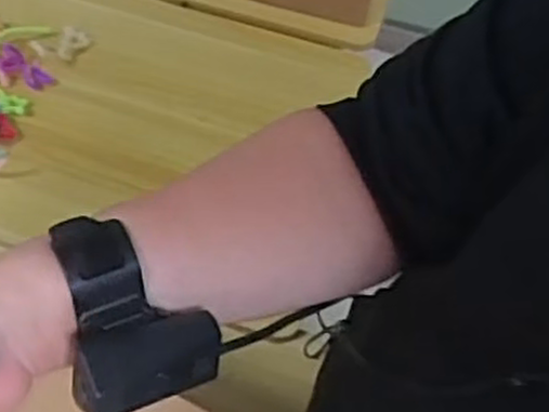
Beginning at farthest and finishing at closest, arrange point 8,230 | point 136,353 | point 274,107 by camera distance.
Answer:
point 274,107 → point 8,230 → point 136,353

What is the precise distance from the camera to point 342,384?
49.4 cm

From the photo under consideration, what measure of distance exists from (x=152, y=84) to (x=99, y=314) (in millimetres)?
681

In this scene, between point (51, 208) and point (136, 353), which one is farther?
point (51, 208)

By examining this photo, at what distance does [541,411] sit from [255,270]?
16.3 centimetres

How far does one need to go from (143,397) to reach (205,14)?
2.637ft

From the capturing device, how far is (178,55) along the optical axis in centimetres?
106.3

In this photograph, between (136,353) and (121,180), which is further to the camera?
(121,180)

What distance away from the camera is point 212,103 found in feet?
3.39

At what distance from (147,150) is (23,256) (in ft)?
2.00

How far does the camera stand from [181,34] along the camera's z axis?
1.08m

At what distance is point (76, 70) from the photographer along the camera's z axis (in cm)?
101.9

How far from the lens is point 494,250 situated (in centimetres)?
34.1

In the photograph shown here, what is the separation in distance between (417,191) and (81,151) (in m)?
0.63

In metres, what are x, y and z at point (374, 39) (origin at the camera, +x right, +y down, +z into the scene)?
(0.133, -0.226, 1.093)

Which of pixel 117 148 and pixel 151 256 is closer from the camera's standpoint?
pixel 151 256

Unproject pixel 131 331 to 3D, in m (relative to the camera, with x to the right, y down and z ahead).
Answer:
(-0.068, 0.059, 0.381)

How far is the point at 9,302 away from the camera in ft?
1.21

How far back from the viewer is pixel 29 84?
99.9cm

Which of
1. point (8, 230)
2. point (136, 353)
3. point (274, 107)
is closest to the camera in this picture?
point (136, 353)

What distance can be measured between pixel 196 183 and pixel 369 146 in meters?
0.11

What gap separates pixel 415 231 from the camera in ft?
1.40

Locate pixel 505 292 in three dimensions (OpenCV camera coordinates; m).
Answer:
(0.088, 0.032, 0.333)
